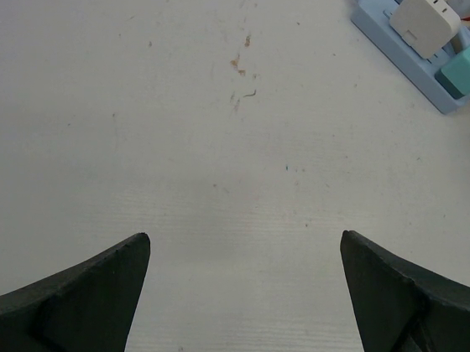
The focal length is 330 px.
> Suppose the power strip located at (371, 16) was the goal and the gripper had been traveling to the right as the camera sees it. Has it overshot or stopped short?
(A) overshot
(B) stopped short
B
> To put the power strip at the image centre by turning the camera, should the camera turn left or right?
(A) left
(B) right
B
